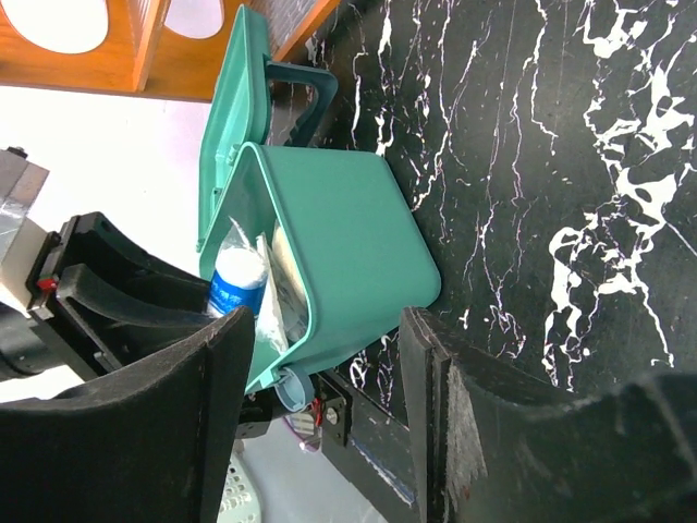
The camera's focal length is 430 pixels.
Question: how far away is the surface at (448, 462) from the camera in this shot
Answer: 8.4 cm

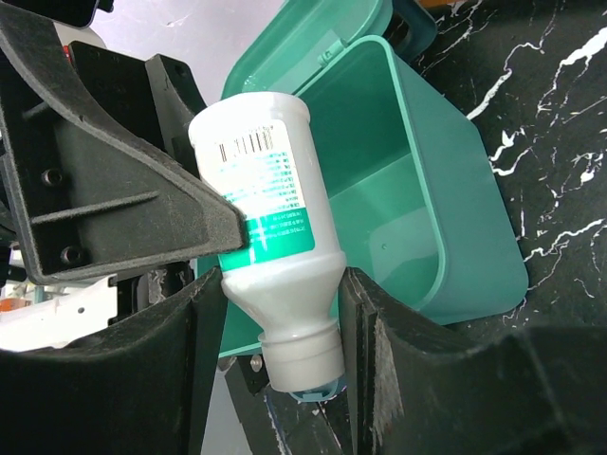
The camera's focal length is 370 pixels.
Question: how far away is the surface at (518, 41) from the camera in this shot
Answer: 26.9 cm

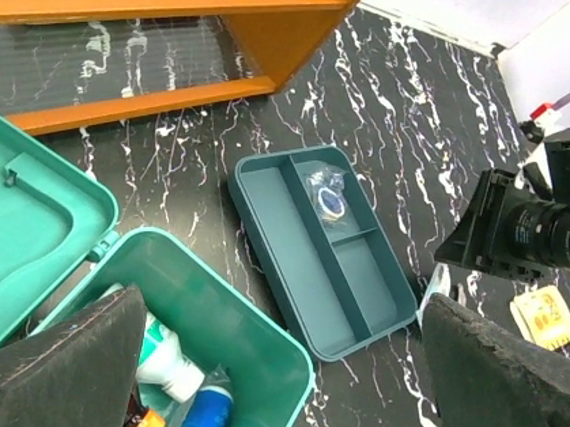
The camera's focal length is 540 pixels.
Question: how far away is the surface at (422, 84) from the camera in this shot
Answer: 80.9 cm

